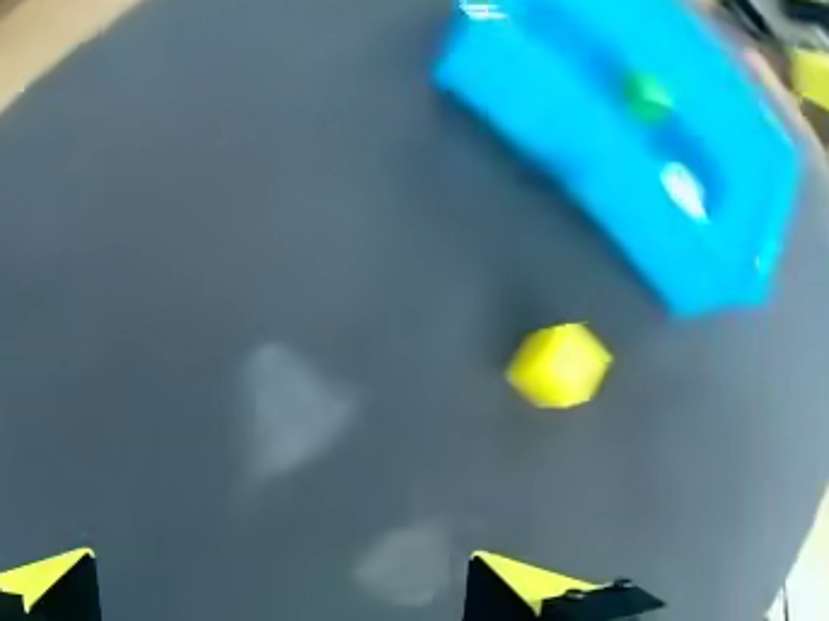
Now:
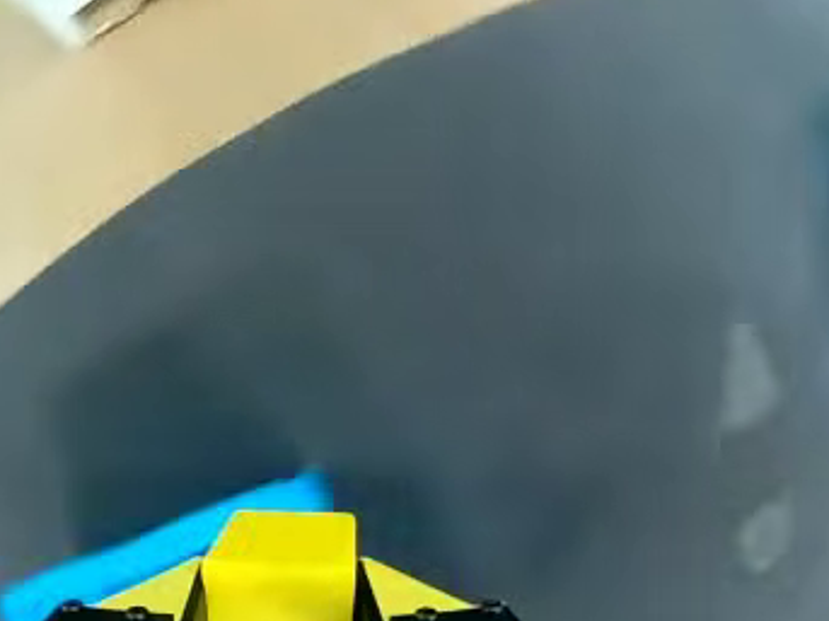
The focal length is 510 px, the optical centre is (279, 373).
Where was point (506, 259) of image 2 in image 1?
out of view
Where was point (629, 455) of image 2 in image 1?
[153, 533]
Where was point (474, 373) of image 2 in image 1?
out of view
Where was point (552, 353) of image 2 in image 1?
[38, 462]
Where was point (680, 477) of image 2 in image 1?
[231, 538]
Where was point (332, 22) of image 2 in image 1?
hidden
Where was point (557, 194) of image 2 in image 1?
[12, 307]
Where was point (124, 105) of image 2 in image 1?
out of view
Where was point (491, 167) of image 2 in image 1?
out of view
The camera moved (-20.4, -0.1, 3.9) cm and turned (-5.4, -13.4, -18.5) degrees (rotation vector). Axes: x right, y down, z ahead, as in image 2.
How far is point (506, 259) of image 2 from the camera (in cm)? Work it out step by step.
Same point in image 1: out of view, so can't triangulate
Depth ≈ 22.9 cm
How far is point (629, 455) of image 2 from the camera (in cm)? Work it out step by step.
Same point in image 1: (153, 533)
Lens distortion: too large to triangulate
Depth ≈ 21.5 cm
